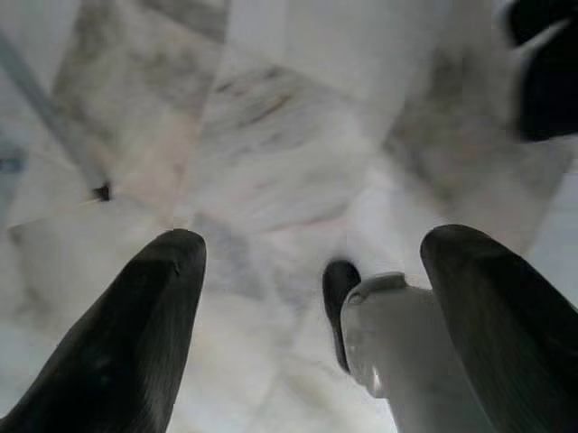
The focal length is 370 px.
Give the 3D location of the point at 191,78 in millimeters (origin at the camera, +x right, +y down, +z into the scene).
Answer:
(-190, -263, 674)

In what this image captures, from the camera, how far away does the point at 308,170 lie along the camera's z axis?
646 mm

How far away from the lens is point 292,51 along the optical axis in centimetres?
66.3

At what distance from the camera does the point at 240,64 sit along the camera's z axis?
2.188 feet

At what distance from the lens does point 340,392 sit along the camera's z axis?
2.053ft

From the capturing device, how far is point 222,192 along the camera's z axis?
65.3 cm

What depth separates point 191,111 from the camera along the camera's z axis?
668 millimetres

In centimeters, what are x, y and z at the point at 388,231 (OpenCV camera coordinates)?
(16.6, 2.0, 63.2)

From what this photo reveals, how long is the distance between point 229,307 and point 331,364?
0.203 m

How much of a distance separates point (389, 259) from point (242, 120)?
0.360m

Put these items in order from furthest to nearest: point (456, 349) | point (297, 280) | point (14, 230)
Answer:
point (14, 230)
point (297, 280)
point (456, 349)

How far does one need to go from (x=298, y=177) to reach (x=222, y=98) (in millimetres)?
203

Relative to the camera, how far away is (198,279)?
3.75 inches

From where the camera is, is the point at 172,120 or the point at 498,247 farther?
the point at 172,120

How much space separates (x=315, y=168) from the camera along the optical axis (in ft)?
2.117

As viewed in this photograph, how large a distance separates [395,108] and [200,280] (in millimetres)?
623

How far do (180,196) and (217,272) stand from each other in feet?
0.507

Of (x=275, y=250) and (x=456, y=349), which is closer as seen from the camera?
(x=456, y=349)

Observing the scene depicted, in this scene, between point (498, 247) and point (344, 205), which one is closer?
point (498, 247)

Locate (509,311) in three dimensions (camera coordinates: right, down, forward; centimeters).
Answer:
(3.8, 1.6, 6.4)

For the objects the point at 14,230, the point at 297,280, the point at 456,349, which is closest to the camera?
the point at 456,349

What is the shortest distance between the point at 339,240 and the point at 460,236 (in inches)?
21.65

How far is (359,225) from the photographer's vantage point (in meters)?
0.635
